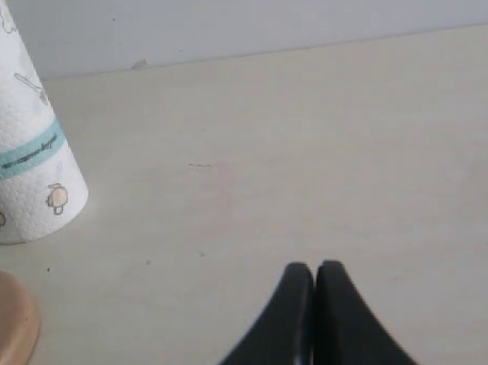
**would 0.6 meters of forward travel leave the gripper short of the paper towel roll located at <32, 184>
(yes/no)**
no

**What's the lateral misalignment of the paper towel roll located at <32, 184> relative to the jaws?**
left 0.211 meters

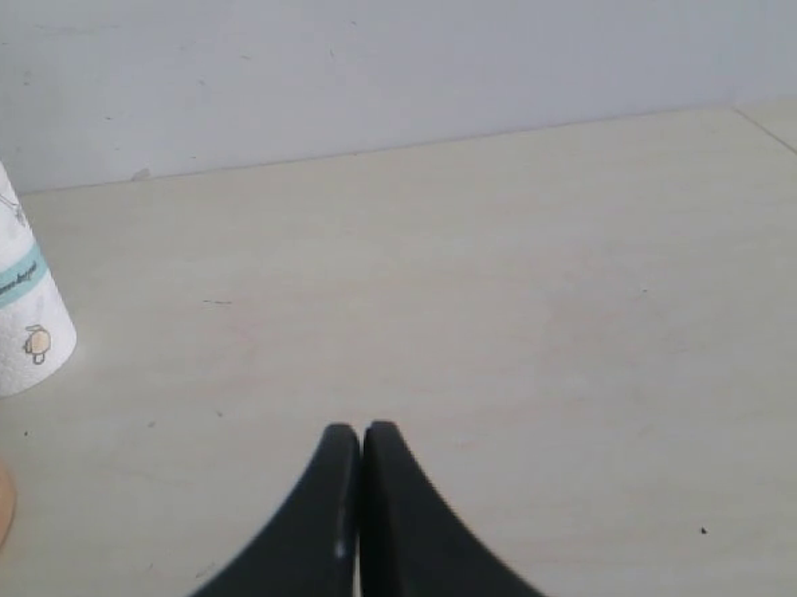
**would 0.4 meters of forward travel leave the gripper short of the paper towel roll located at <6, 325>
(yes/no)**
no

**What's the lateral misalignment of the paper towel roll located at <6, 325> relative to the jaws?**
left 0.211 meters

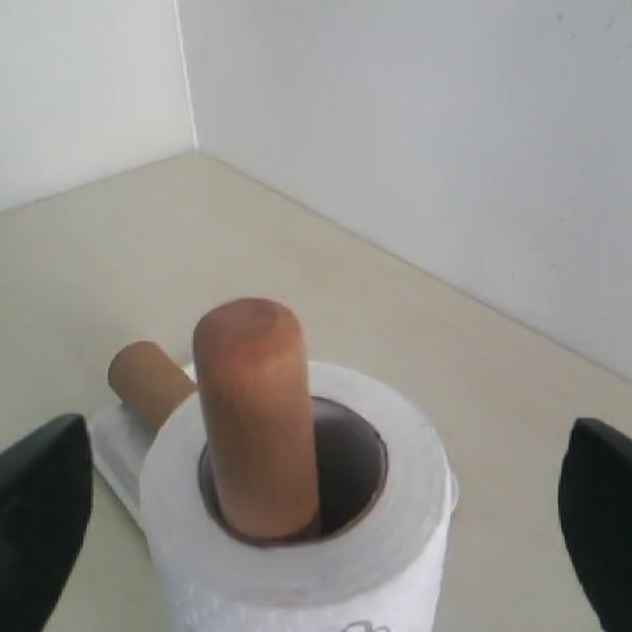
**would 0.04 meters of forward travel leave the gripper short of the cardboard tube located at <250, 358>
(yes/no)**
no

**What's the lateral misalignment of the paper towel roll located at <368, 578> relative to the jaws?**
right 0.008 meters

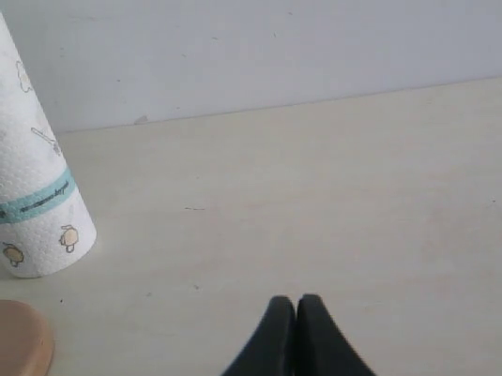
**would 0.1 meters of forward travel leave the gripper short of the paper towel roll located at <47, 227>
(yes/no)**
yes

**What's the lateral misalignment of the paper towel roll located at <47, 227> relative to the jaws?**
left 0.212 meters

